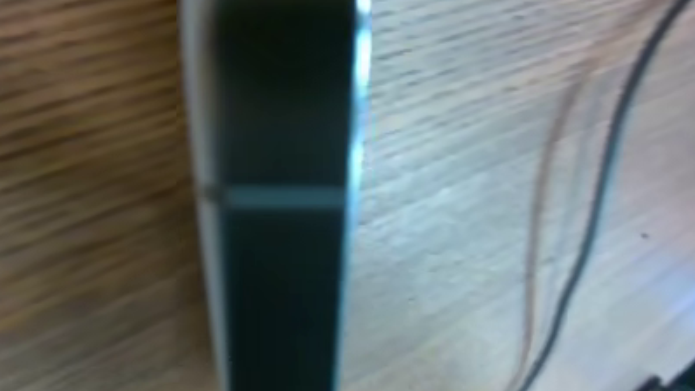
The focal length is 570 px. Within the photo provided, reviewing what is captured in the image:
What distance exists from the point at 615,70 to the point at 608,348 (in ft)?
0.740

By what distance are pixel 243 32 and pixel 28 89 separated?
0.059 metres

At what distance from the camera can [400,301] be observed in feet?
0.578

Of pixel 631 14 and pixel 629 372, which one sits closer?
pixel 631 14

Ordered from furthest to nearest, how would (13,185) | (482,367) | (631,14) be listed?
(482,367), (631,14), (13,185)

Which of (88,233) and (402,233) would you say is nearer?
(88,233)

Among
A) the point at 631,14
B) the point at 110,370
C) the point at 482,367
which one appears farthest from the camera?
the point at 482,367

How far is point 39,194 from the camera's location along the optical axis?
0.088 m

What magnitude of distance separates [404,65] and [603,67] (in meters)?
0.088

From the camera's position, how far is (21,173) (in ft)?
0.276

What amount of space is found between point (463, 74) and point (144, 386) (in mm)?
106

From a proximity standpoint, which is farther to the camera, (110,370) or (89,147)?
(110,370)

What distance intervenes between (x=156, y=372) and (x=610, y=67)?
0.162m

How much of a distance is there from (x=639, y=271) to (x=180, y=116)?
293 mm

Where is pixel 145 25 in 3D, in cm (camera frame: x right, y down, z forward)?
(-3.2, -2.7, 8.7)

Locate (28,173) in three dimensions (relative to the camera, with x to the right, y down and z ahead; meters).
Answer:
(-0.050, -0.004, 0.085)

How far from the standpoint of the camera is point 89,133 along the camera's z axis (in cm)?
8.9

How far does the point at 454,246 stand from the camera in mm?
181

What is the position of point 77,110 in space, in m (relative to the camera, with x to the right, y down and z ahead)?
(-0.042, -0.013, 0.086)

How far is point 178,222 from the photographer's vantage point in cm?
10.8

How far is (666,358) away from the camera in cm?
50.2

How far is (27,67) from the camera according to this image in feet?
0.257

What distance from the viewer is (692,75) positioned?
233mm
